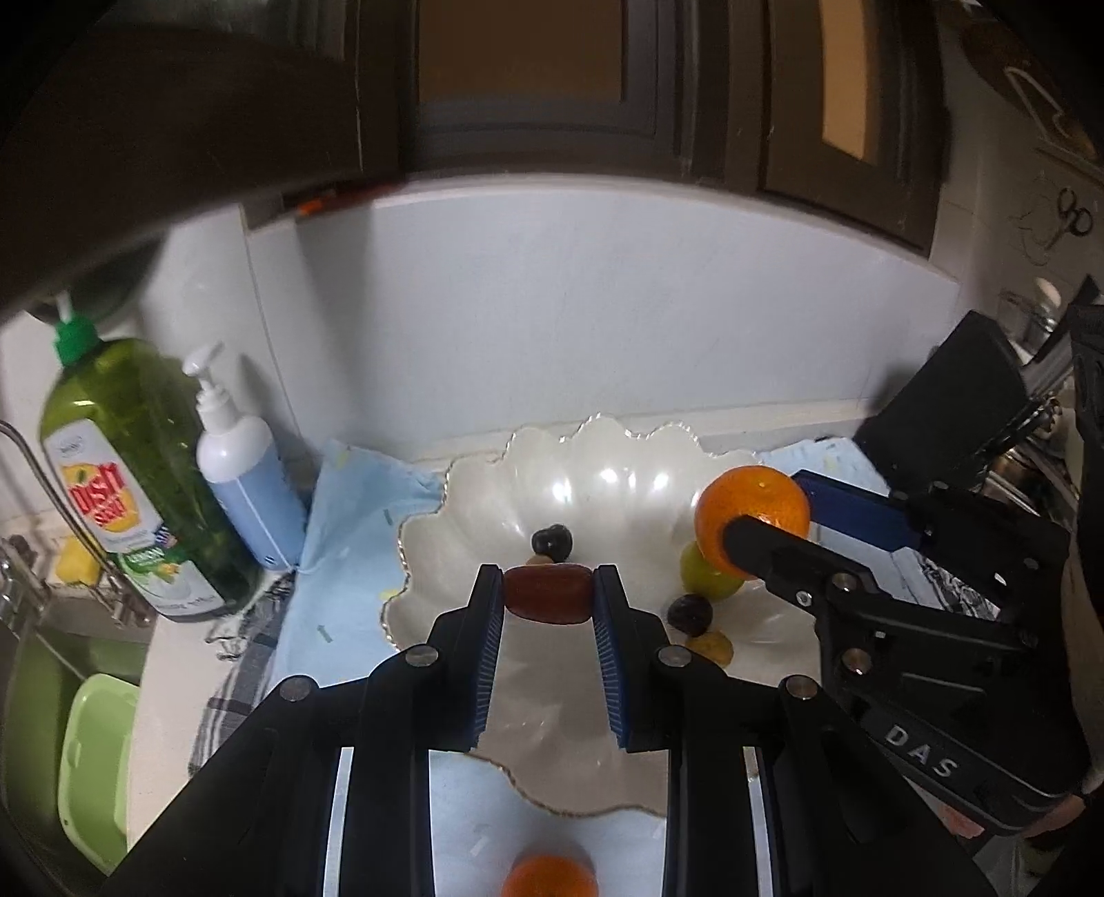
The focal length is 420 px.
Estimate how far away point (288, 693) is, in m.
0.062
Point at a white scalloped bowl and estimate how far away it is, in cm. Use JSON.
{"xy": [620, 477], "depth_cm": 33.1}
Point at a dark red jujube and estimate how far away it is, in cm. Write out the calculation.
Position in the image: (548, 594)
Edge pixels: (548, 564), (548, 624)
Span in pixels = 624 − 564 = 60 px
Actual span ≈ 1.8 cm
Depth = focal length × actual span / span in pixels = 420 × 1.8 / 60 = 12.6 cm
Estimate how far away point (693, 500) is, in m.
0.318
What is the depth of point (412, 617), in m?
0.211
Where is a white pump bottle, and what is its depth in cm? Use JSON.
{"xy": [237, 464], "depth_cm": 22.0}
